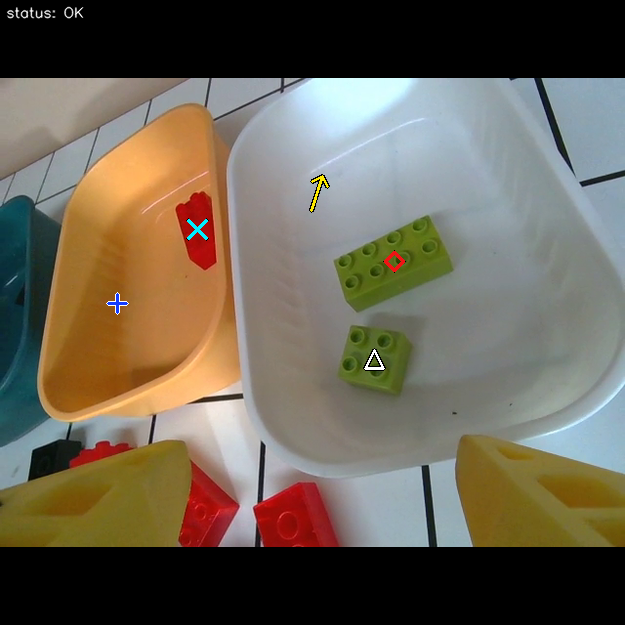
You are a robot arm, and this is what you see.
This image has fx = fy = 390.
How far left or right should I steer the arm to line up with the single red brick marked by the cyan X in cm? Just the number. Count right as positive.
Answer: -9.6
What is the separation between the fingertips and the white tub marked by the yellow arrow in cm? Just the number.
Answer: 25.1
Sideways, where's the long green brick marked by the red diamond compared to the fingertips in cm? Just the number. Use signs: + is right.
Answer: +4.4
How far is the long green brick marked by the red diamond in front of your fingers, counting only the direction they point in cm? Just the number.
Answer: 14.4
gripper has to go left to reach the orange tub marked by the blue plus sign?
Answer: Yes.
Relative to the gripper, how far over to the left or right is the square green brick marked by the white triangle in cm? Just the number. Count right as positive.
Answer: +3.1
